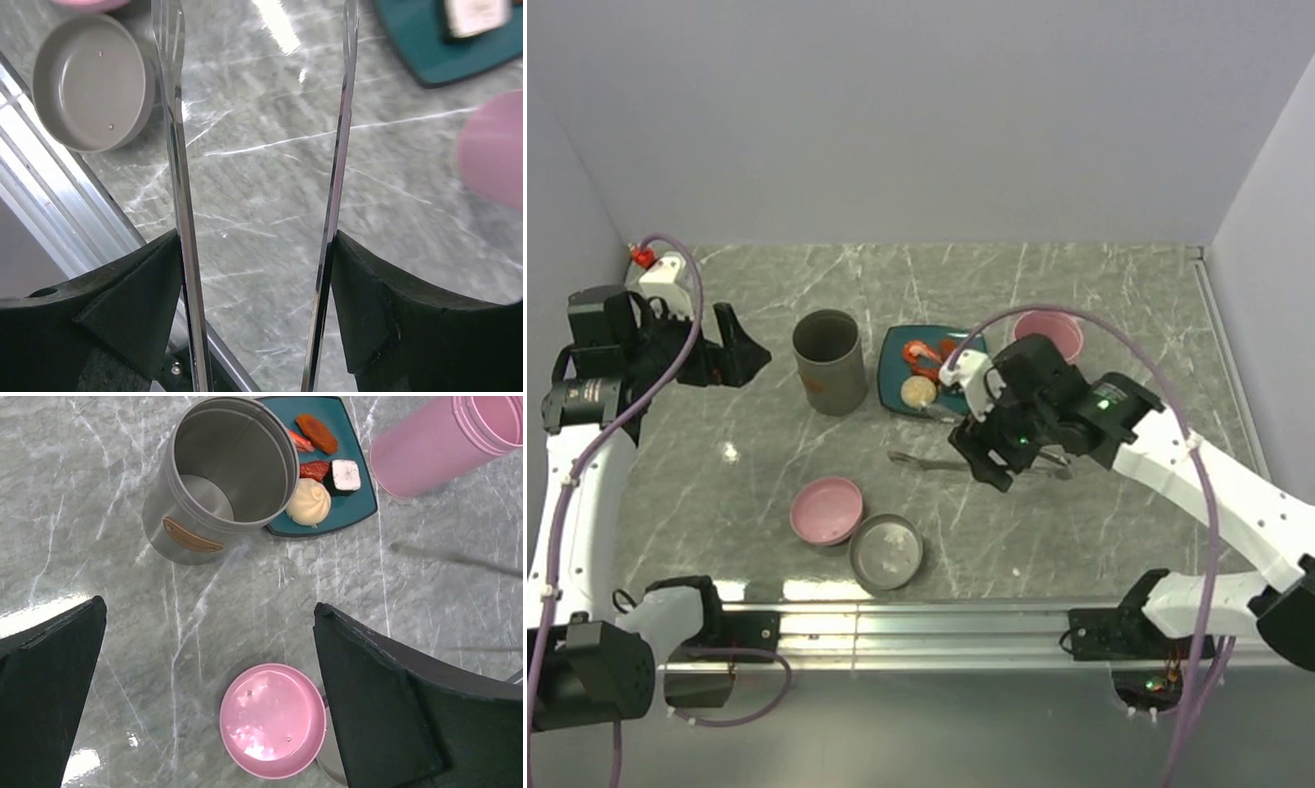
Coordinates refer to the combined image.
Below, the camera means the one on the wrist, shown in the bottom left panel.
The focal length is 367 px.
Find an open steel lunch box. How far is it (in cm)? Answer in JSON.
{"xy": [205, 517], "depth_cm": 26.6}
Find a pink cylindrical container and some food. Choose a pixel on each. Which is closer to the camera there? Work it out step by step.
Pink cylindrical container: pixel (433, 439), depth ~ 42.9 cm
Food: pixel (317, 433), depth ~ 47.3 cm
Comparison: 42.9 < 47.3
Answer: pink cylindrical container
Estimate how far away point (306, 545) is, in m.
0.463
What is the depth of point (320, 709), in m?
0.387
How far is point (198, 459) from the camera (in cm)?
37.7
